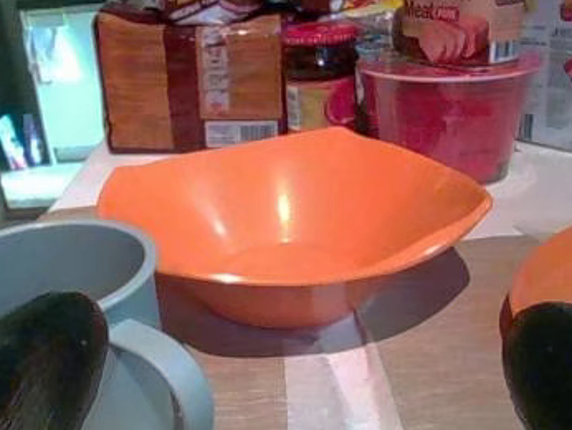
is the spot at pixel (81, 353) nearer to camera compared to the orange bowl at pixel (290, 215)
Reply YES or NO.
YES
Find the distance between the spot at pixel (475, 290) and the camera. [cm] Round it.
~36 cm
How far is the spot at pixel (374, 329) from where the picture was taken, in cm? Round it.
~33 cm
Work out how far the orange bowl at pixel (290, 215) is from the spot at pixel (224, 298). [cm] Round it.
~12 cm
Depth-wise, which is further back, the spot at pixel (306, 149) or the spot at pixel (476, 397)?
the spot at pixel (306, 149)
